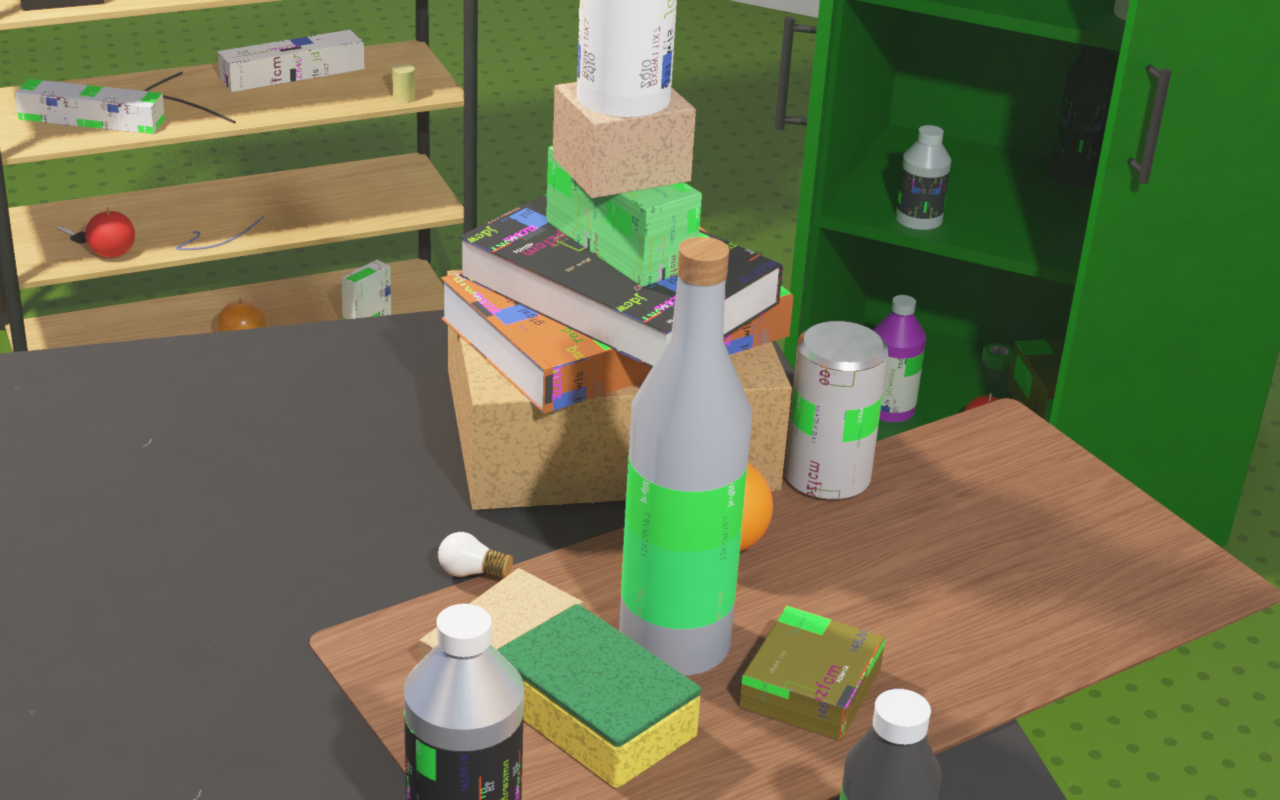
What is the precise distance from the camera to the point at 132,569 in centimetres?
140.7

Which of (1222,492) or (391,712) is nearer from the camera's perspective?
(391,712)

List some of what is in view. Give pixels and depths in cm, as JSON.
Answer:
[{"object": "bulb", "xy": [472, 557], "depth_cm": 139.6}, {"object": "bottle", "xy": [687, 479], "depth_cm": 125.0}]

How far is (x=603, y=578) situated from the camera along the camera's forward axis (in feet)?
4.659

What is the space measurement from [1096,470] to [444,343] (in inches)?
21.20

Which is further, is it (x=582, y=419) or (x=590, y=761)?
(x=582, y=419)

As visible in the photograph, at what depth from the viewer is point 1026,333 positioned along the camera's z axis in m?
2.847

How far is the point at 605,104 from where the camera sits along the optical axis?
1.395m

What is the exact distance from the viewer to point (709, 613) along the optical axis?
4.312 ft

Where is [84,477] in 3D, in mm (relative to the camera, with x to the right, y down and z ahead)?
(-411, 57, 1496)

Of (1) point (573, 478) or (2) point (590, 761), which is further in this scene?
(1) point (573, 478)

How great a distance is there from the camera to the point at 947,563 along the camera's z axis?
1.454 metres

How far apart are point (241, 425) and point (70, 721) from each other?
0.344m

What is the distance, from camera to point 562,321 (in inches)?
57.38

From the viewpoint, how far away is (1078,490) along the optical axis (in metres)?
1.539

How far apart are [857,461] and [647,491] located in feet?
0.902

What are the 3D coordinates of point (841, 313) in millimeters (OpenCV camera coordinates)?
(278, -119, 2784)

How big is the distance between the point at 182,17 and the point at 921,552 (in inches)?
104.81
